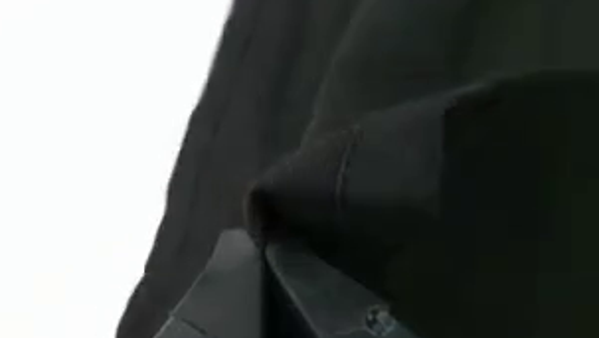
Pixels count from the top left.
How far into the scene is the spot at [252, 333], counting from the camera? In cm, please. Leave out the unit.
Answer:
7.1
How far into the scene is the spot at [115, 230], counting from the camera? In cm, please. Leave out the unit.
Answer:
27.8
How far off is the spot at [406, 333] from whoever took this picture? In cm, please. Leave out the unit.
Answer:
7.3
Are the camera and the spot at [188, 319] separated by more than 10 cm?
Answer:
no
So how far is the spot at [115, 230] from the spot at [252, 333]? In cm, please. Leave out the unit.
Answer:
22.1
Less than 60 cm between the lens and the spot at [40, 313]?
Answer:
yes
